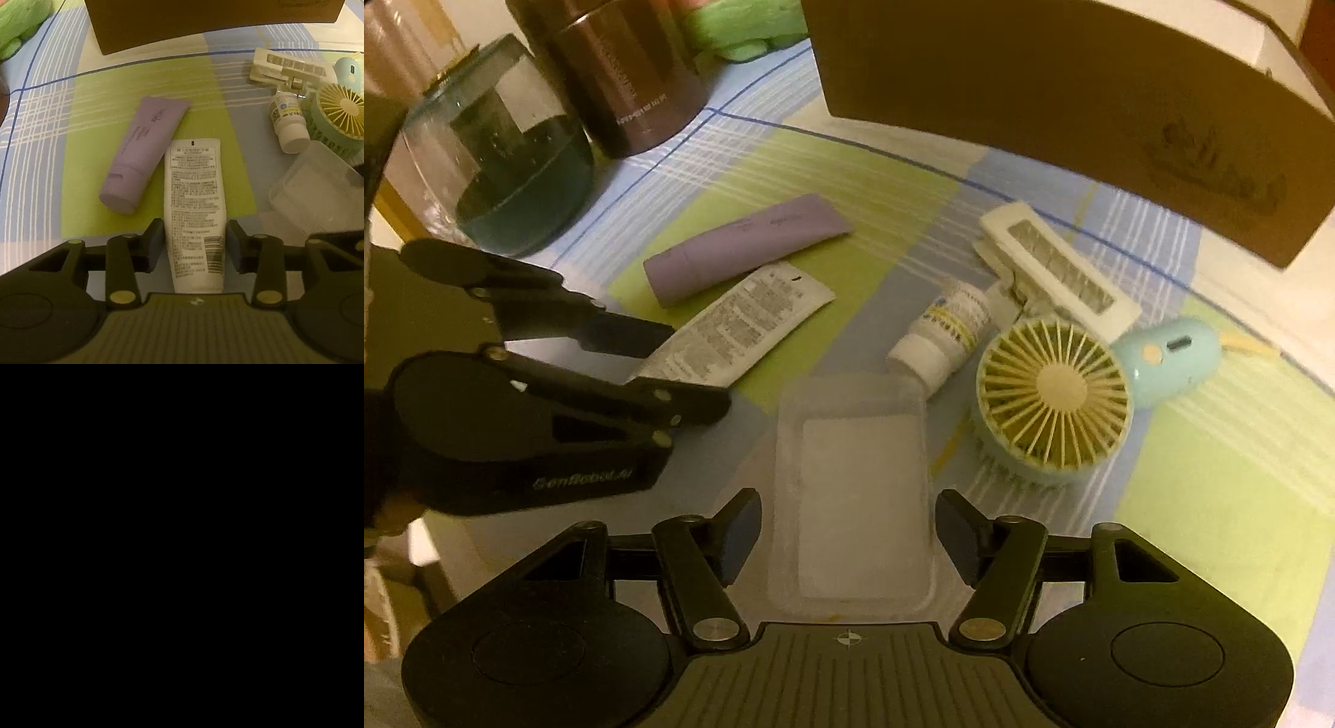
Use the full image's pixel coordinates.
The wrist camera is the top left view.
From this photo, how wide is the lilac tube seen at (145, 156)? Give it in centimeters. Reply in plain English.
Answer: The lilac tube seen at (145, 156) is approximately 3.2 cm in width.
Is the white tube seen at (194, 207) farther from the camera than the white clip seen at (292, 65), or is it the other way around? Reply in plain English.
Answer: In terms of distance to the camera, between the white tube seen at (194, 207) and the white clip seen at (292, 65) the larger belongs to the white clip.
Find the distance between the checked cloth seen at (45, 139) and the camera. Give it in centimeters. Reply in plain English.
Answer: The depth of the checked cloth seen at (45, 139) is 20.5 cm.
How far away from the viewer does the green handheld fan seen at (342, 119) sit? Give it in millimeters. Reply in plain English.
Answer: The distance between the lens and the green handheld fan seen at (342, 119) is 177 mm.
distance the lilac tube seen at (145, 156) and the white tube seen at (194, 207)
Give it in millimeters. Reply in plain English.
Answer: As the crow flies, the lilac tube seen at (145, 156) to the white tube seen at (194, 207) is 52 mm.
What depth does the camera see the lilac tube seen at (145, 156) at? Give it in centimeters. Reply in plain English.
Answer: The camera is separated from the lilac tube seen at (145, 156) by 17.5 cm.
